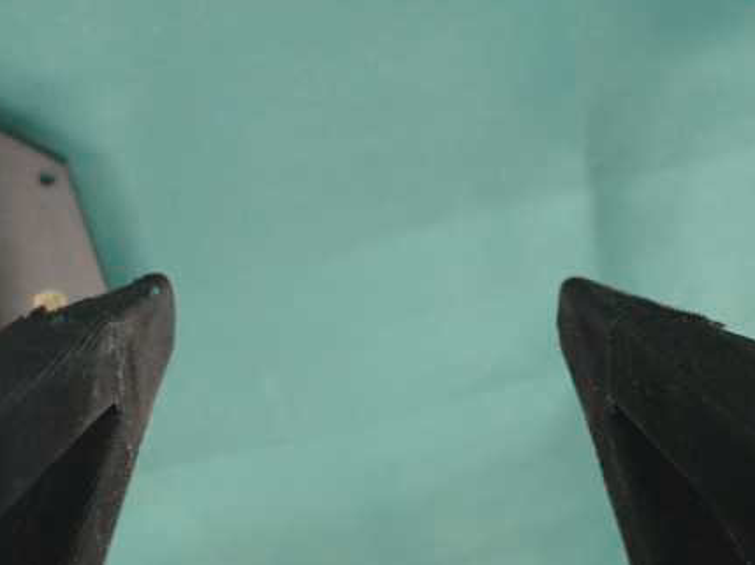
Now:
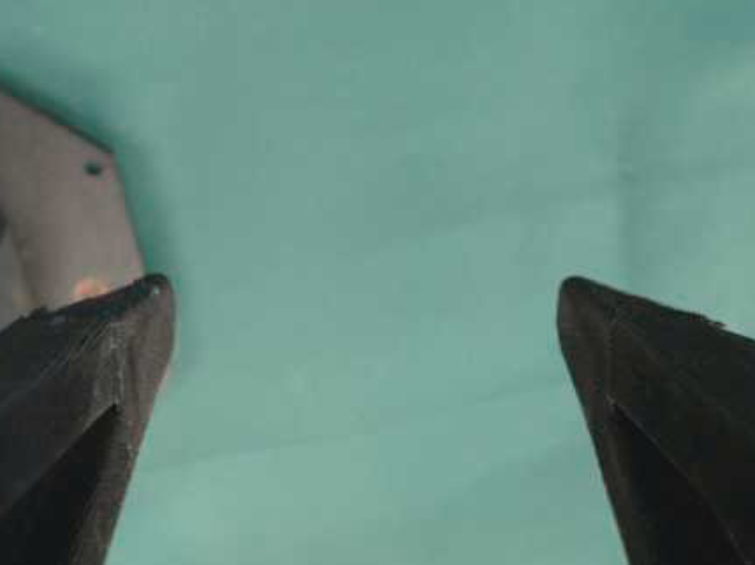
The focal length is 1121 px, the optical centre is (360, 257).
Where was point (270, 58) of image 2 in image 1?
[224, 62]
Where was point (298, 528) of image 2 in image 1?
[277, 532]
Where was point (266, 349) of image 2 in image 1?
[235, 354]
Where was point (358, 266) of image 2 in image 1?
[324, 269]
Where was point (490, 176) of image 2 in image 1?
[455, 174]
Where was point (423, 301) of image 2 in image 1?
[393, 302]
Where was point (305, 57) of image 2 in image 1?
[260, 59]
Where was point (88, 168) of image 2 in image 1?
[42, 178]
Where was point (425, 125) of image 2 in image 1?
[386, 124]
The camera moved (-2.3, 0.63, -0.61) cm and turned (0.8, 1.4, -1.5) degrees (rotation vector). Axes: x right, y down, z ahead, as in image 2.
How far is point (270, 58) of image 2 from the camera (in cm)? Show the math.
In image 1: (224, 62)
Lens distortion: small
Without the rotation = (224, 62) rotated by (-0.8, -1.4, 1.5) degrees = (201, 74)
Disparity in x = 201 − 270 = -69 px
Pixels from centre = 201 − 360 = -159 px
Depth = (focal length × move right − pixels from centre × move ahead) ÷ disparity = (1121 × (-2.3) − (-159) × (-0.61)) ÷ (-69) = (-2578.3 − 96.99) ÷ (-69) = -2675.29 ÷ (-69) = 38.8 cm
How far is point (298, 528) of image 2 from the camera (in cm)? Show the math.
In image 1: (277, 532)
Lens distortion: small
Without the rotation = (277, 532) rotated by (-0.8, -1.4, 1.5) degrees = (242, 547)
Disparity in x = 242 − 298 = -56 px
Pixels from centre = 242 − 360 = -118 px
Depth = (focal length × move right − pixels from centre × move ahead) ÷ disparity = (1121 × (-2.3) − (-118) × (-0.61)) ÷ (-56) = (-2578.3 − 71.98) ÷ (-56) = -2650.28 ÷ (-56) = 47.3 cm
